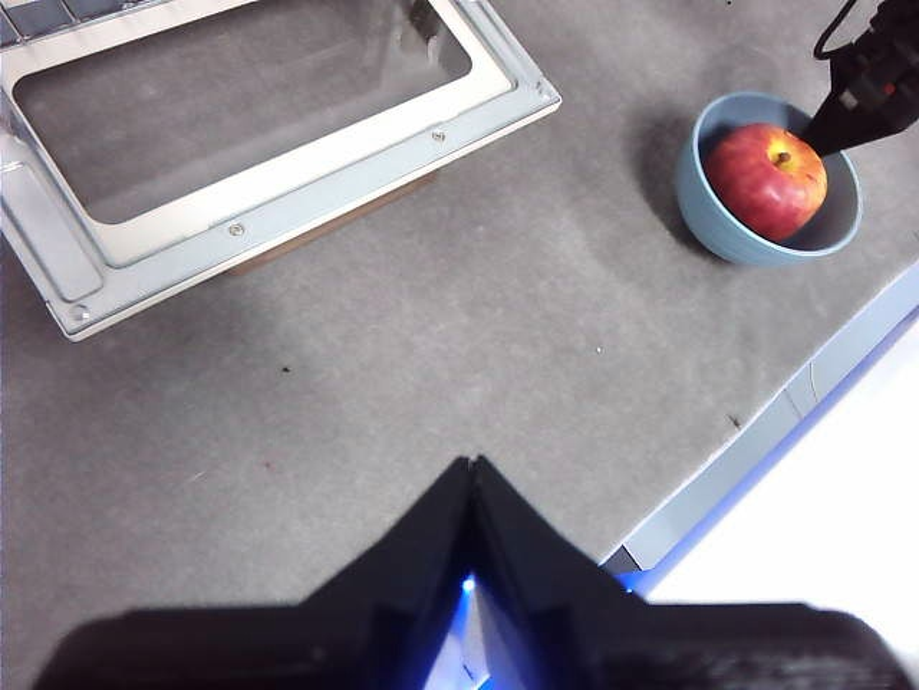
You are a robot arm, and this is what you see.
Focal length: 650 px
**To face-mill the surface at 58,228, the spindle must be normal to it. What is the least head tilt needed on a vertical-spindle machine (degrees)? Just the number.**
2

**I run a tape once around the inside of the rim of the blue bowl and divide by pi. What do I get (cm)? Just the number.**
11.0

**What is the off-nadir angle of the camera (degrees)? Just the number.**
23

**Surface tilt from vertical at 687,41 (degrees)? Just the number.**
90

